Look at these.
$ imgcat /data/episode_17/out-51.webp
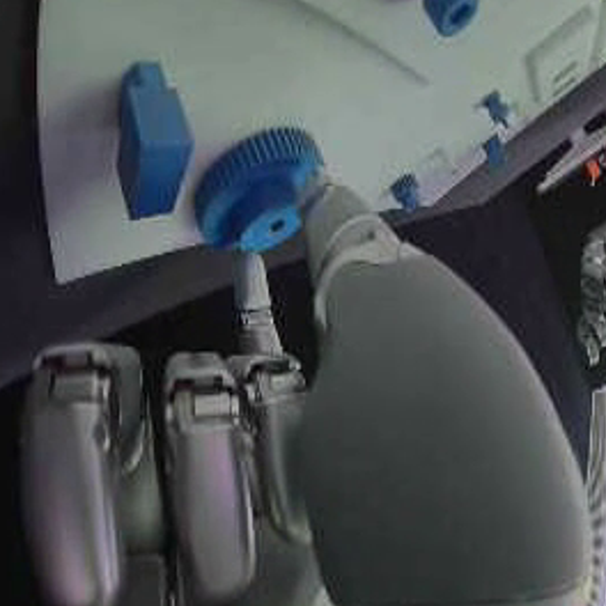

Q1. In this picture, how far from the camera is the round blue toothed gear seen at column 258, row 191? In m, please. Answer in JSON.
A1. {"result_m": 0.11}

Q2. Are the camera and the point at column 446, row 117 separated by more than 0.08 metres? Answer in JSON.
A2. {"result": true}

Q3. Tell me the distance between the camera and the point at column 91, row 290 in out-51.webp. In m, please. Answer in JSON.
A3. {"result_m": 0.14}

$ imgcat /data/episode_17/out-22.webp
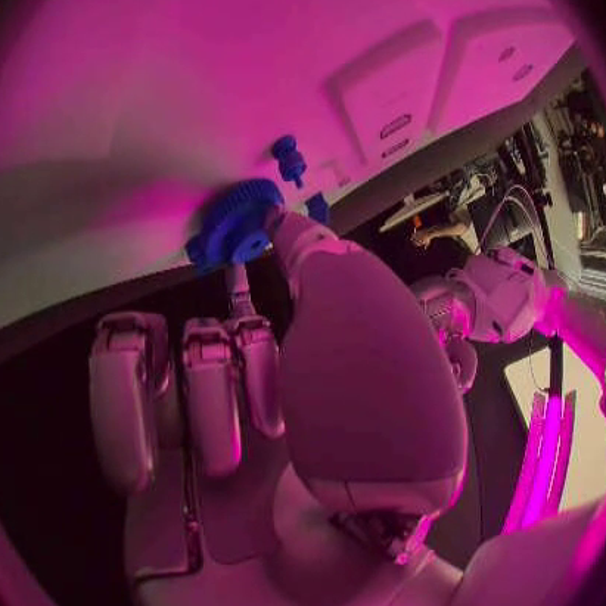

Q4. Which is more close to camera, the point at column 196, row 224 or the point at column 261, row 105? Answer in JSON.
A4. {"result": "point at column 261, row 105"}

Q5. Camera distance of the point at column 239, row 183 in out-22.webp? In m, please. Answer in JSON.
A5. {"result_m": 0.10}

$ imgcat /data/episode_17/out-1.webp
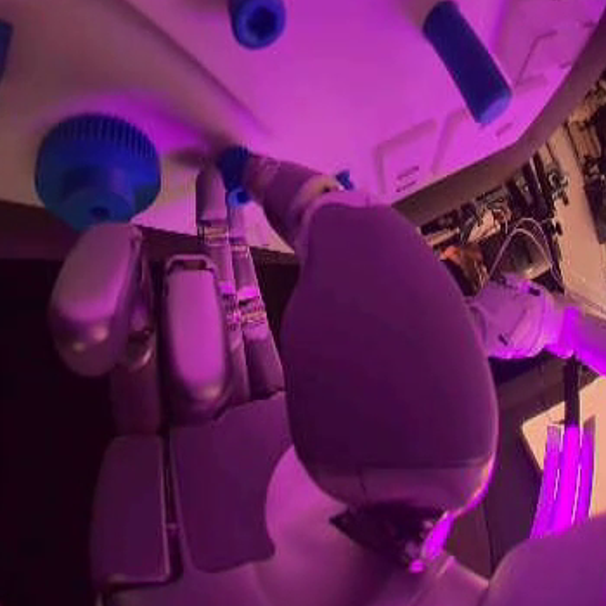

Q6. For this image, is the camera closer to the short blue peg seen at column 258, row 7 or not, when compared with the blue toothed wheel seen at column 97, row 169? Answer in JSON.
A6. {"result": true}

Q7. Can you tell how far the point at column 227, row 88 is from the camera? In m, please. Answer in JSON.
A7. {"result_m": 0.07}

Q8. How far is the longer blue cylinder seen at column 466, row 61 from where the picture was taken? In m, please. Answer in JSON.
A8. {"result_m": 0.05}

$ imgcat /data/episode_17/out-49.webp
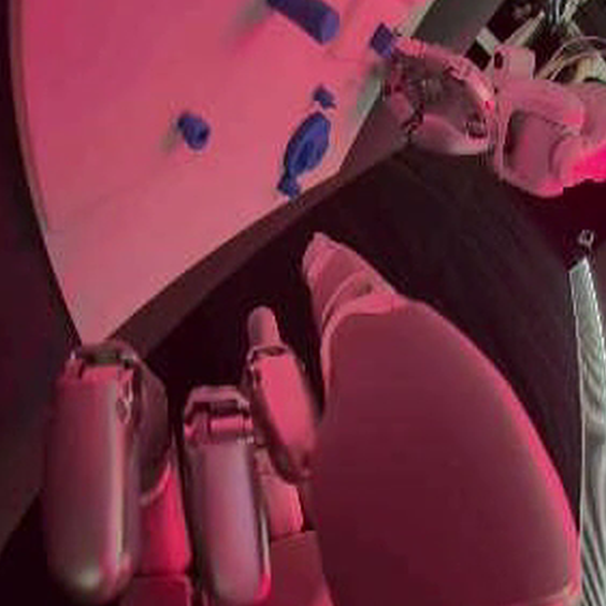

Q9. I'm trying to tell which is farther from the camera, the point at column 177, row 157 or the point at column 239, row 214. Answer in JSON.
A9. {"result": "point at column 239, row 214"}

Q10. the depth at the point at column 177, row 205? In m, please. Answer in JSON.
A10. {"result_m": 0.19}

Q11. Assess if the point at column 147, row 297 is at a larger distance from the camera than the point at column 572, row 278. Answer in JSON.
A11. {"result": false}

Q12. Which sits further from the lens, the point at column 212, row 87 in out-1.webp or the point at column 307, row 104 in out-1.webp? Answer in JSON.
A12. {"result": "point at column 307, row 104 in out-1.webp"}

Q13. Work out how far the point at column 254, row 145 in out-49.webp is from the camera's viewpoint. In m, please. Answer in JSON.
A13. {"result_m": 0.23}

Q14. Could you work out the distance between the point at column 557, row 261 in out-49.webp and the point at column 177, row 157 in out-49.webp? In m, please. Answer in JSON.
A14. {"result_m": 2.83}

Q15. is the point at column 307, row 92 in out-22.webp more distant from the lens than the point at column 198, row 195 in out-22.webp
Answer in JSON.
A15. {"result": false}

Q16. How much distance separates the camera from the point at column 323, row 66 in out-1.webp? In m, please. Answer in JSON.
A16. {"result_m": 0.07}

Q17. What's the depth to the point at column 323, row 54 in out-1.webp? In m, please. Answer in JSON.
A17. {"result_m": 0.06}

